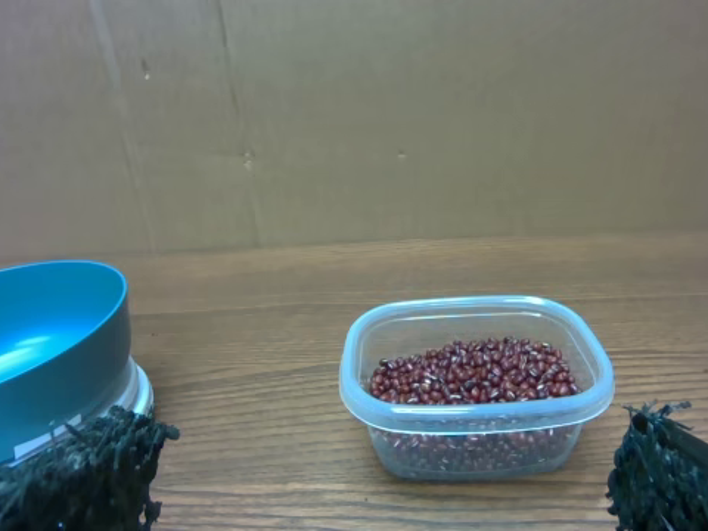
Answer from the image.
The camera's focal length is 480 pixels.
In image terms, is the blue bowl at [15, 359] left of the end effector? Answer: yep
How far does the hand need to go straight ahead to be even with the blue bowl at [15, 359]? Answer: ~22.1 centimeters
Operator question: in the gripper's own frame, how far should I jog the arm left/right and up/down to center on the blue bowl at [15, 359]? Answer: left by 28.6 centimeters, then down by 14.3 centimeters
